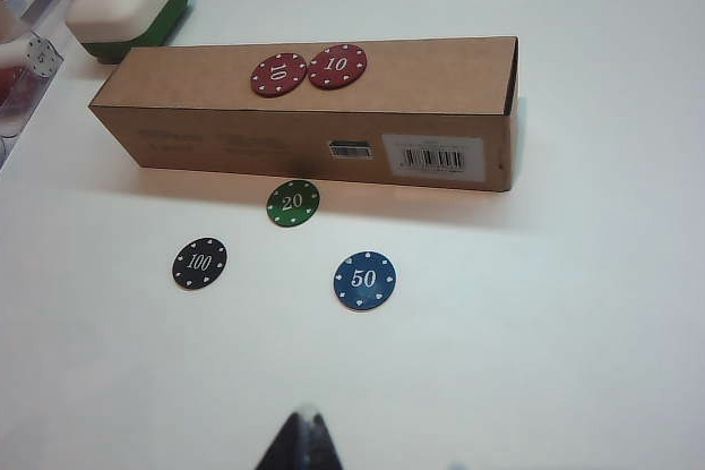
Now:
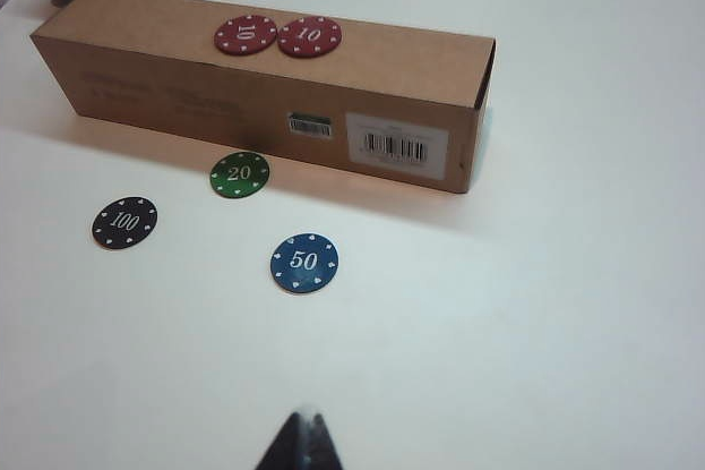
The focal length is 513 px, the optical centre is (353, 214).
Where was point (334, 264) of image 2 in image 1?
[392, 278]
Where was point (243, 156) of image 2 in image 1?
[293, 185]
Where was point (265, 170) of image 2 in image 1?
[315, 195]
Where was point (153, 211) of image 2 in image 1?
[222, 249]
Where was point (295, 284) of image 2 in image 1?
[359, 302]
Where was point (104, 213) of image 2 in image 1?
[180, 257]
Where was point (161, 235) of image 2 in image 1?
[233, 270]
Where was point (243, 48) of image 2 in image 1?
[279, 88]
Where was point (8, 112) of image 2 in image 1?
[80, 174]
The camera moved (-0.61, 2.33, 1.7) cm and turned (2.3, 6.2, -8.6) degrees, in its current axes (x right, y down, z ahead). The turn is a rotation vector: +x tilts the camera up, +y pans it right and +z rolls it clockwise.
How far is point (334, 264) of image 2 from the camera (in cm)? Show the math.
Match in image 1: (392, 278)
Lens distortion: small
With the camera's turn undone = (392, 278) rotated by (-2.3, -6.2, 8.6) degrees = (325, 300)
Disparity in y = 300 - 264 = 36 px
Pixels from centre = 300 - 214 = 86 px
Depth = (focal length * move down - pixels from centre * move ahead) / disparity = (513 * 2.33 - 86 * 1.7) / 36 = (1195.29 - 146.2) / 36 = 1049.09 / 36 = 29.1 cm
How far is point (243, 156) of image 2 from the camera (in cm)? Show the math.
Match in image 1: (293, 185)
Lens distortion: small
With the camera's turn undone = (293, 185) rotated by (-2.3, -6.2, 8.6) degrees = (240, 192)
Disparity in y = 192 - 156 = 36 px
Pixels from centre = 192 - 214 = -22 px
Depth = (focal length * move down - pixels from centre * move ahead) / disparity = (513 * 2.33 - (-22) * 1.7) / 36 = (1195.29 - (-37.4)) / 36 = 1232.69 / 36 = 34.2 cm
